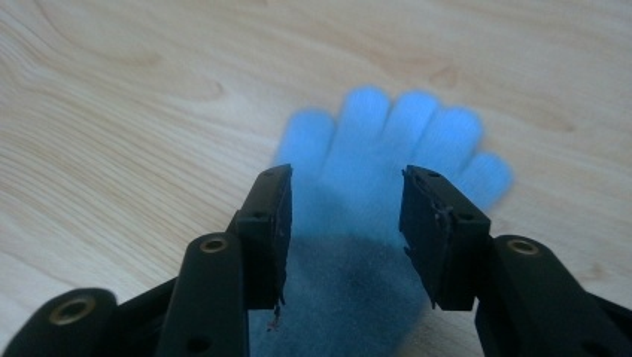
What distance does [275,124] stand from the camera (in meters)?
0.147

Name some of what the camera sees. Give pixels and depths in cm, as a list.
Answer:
- blue glove (395, 134): 12.9 cm

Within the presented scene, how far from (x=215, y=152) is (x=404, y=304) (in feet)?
0.320

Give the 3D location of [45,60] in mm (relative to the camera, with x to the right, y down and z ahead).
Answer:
(-141, -62, 168)

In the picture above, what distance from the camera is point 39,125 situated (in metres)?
0.150

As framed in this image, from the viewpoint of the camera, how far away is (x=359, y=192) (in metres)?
0.114

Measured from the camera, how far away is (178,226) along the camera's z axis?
0.419 ft

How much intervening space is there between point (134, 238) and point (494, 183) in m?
0.144

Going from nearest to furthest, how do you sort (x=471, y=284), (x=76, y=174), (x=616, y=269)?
(x=471, y=284) → (x=616, y=269) → (x=76, y=174)

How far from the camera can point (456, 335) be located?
4.29 inches

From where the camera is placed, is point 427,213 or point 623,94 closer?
point 427,213

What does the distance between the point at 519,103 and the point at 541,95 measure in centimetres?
1.2

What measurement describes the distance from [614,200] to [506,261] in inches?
4.07

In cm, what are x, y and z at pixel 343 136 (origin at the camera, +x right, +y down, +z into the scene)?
(1.2, -1.7, 13.5)

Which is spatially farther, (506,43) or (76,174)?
(506,43)

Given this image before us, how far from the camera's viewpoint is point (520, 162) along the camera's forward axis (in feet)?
0.445

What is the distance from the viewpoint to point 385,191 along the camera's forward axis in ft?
0.374

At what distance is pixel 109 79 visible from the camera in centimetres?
16.1
